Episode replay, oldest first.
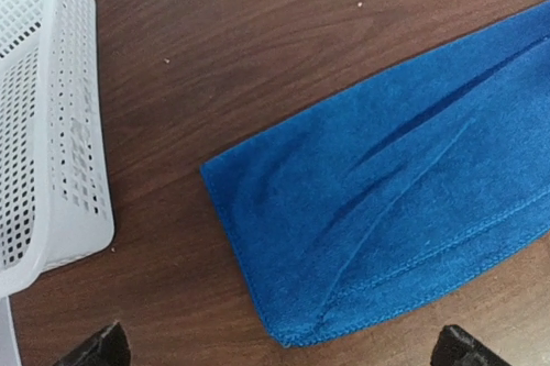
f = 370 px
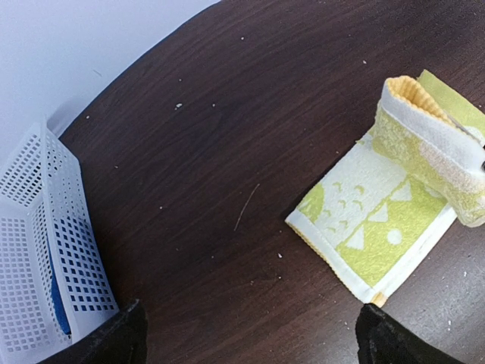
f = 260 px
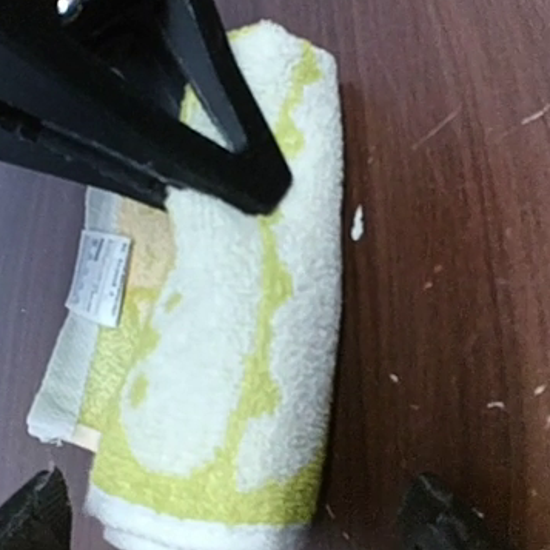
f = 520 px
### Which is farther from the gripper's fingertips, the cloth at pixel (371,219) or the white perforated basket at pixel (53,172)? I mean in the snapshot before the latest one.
The white perforated basket

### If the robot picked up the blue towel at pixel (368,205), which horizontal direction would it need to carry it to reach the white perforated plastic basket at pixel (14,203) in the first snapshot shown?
Left

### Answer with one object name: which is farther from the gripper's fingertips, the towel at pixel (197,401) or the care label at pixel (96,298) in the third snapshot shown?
The care label

